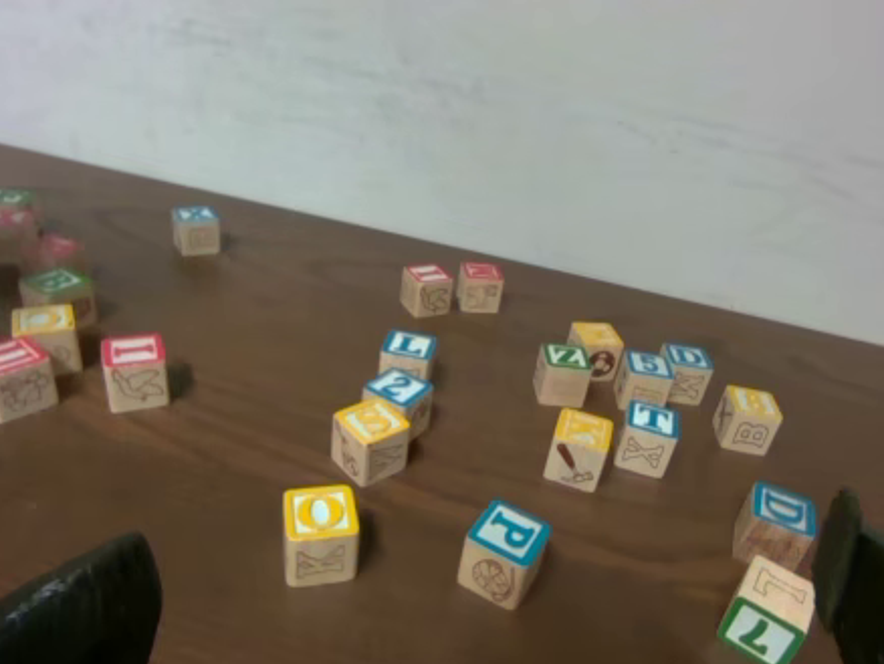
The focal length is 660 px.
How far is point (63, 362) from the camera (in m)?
0.369
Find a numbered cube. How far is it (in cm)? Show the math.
Pixel: (763, 628)
Endpoints: (749, 656), (791, 573)
Apparent size = √((791 − 749)² + (656 − 573)²) = 93 px
Actual size ≈ 4.1 cm
Distance from the camera = focal length × actual size / apparent size = 660 × 4.1 / 93 = 29.1 cm
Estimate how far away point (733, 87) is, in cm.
51.9
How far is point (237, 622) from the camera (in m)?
0.263
